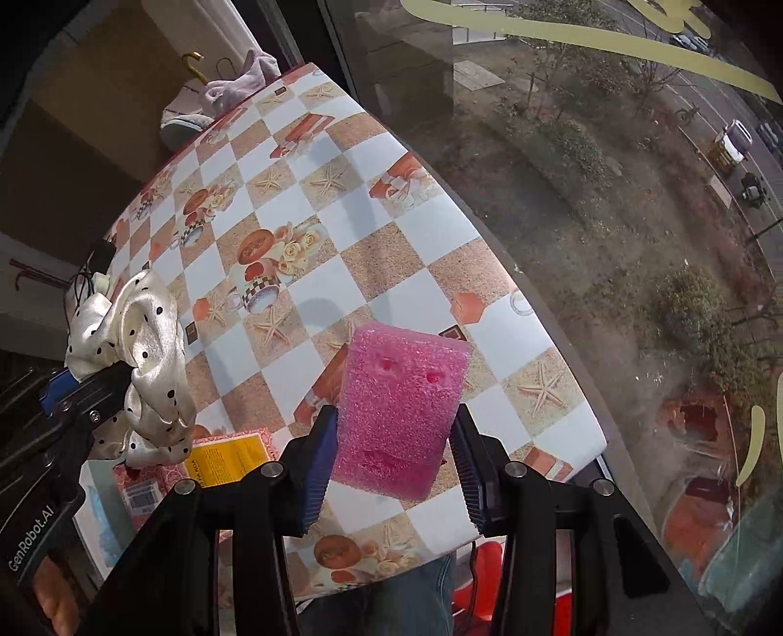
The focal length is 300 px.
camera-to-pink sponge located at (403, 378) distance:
10.5 cm
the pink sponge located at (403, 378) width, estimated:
4.2 cm
